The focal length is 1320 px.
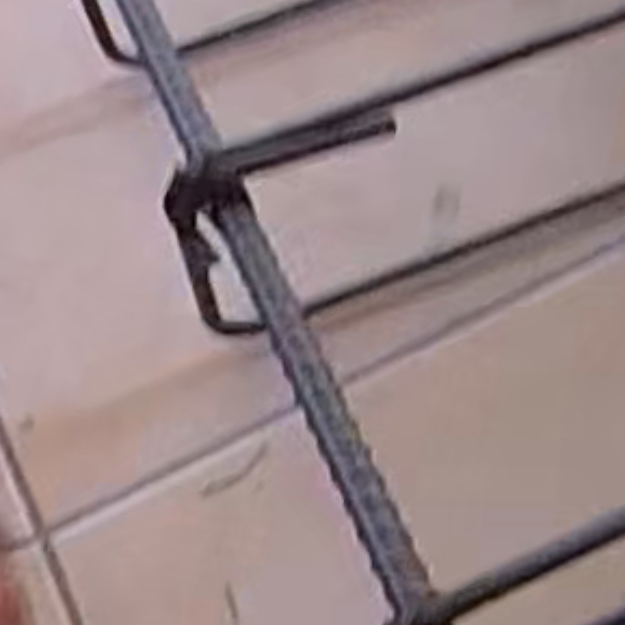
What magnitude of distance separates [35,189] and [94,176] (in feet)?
0.079

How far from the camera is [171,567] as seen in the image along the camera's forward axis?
1.400 feet

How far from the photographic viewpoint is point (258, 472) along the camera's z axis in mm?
434

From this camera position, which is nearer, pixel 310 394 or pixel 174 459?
pixel 310 394

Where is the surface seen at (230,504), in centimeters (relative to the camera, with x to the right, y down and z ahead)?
(-2.6, 6.2, 43.2)

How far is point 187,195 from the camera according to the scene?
1.274 feet

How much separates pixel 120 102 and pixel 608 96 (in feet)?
0.683

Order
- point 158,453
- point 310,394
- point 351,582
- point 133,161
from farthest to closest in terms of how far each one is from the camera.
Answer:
point 133,161
point 158,453
point 351,582
point 310,394

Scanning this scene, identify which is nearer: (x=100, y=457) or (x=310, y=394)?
(x=310, y=394)

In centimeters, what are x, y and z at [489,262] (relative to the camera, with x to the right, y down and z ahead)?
(6.3, -1.8, 46.4)

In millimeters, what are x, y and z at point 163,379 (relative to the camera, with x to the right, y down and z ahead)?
(-51, 23, 464)

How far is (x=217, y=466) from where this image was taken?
44.1 cm

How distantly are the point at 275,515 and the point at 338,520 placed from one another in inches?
0.81

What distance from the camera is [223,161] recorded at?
0.385 metres

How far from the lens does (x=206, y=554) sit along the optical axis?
1.397ft

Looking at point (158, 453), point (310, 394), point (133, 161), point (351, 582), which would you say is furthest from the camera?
point (133, 161)

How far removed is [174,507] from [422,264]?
0.120 meters

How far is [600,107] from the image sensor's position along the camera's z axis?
555 mm

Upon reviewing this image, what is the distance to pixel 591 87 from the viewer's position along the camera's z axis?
55.6cm

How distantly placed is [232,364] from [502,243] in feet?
0.342

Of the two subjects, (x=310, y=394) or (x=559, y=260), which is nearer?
(x=310, y=394)

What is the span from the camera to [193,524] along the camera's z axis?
0.432m

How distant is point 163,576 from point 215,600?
1.9 centimetres
